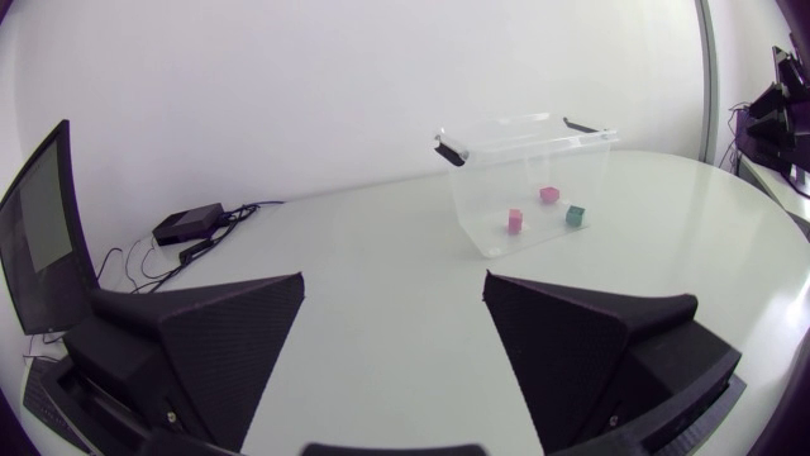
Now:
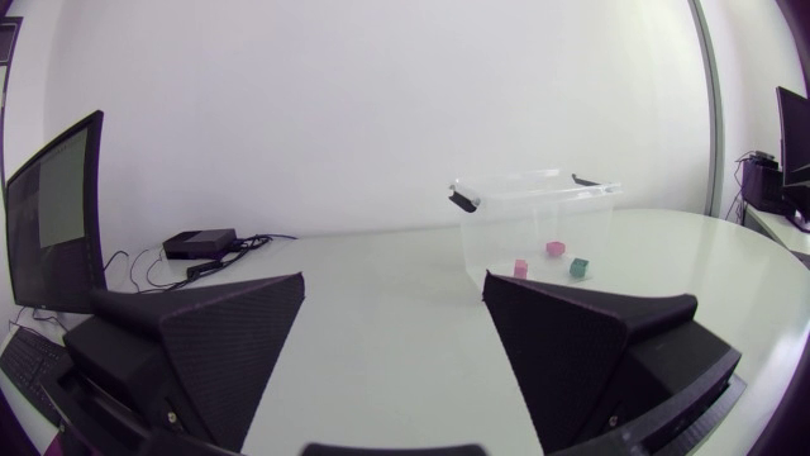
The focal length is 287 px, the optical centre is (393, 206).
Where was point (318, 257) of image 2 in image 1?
[308, 223]
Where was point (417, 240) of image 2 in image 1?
[406, 191]
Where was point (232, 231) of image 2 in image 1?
[218, 205]
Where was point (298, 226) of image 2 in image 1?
[283, 190]
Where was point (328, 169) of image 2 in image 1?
[307, 128]
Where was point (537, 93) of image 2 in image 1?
[521, 32]
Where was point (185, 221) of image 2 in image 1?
[171, 202]
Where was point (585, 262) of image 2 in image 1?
[581, 211]
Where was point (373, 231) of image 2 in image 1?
[361, 185]
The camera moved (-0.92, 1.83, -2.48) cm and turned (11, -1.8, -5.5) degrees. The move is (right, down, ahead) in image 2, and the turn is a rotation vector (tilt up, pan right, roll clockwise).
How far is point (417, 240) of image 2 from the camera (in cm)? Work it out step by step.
In image 1: (406, 191)
Lens distortion: small
Without the rotation = (406, 191) rotated by (-11, 1.8, 5.5) degrees = (414, 248)
Shift in y = 248 - 240 = 8 px, too small to triangulate
Depth ≈ 72.7 cm
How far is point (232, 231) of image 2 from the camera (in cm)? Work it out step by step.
In image 1: (218, 205)
Lens distortion: too large to triangulate
Depth ≈ 75.9 cm
